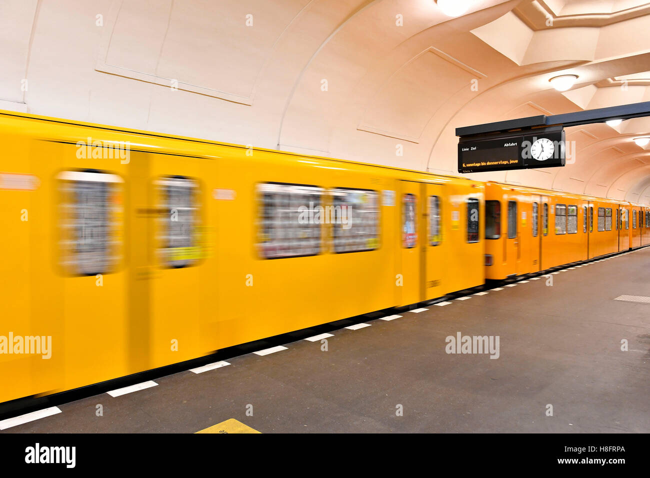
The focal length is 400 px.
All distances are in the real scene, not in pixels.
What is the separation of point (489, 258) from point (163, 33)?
9072 millimetres

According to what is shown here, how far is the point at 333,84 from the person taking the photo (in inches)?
389

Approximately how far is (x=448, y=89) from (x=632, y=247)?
64.4ft

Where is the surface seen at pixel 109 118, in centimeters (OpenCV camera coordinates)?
(-379, -212, 705)

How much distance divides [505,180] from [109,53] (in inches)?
711

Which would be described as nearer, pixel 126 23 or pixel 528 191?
pixel 126 23

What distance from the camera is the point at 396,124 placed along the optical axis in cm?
1241

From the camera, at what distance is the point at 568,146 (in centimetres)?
2186

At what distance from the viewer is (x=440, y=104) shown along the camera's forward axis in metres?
13.0

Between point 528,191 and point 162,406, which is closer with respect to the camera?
point 162,406

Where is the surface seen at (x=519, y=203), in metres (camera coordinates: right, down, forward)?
(5.56, -1.01, 11.48)

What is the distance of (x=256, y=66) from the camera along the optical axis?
8414 millimetres

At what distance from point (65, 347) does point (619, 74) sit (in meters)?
15.7

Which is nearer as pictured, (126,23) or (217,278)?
(217,278)

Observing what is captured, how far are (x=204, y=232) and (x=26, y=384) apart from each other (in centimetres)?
220

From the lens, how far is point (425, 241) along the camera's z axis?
8188 millimetres

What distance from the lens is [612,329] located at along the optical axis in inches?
260

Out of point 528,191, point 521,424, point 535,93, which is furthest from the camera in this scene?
point 535,93

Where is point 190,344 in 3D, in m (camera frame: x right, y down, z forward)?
(-1.57, 1.24, 4.70)

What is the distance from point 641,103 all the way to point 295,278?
677 cm

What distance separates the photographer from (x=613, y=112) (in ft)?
24.4

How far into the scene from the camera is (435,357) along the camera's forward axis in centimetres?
528

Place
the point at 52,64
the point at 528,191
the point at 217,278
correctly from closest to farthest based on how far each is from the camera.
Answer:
the point at 217,278 → the point at 52,64 → the point at 528,191
